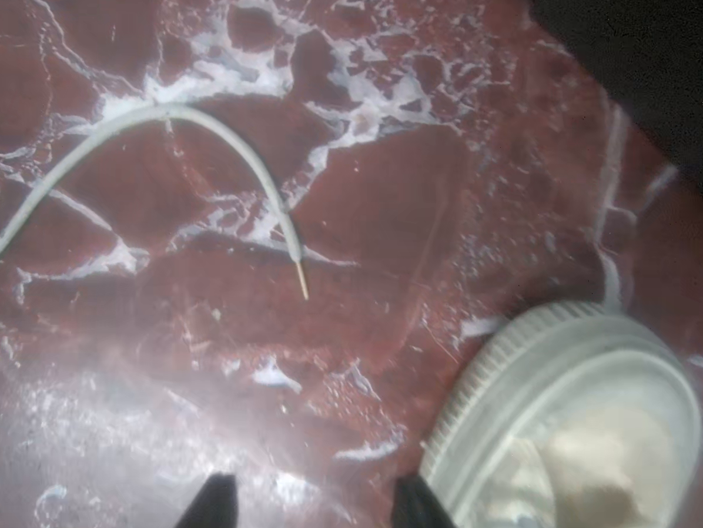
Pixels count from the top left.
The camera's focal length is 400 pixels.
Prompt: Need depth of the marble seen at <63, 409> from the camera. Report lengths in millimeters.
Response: Approx. 184mm.

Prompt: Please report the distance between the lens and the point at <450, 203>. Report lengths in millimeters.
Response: Approx. 206mm.

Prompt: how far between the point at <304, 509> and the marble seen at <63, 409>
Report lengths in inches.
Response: Approx. 5.1in.

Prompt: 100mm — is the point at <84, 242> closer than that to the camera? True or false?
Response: False.

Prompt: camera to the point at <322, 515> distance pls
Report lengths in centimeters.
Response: Approx. 20.4cm.

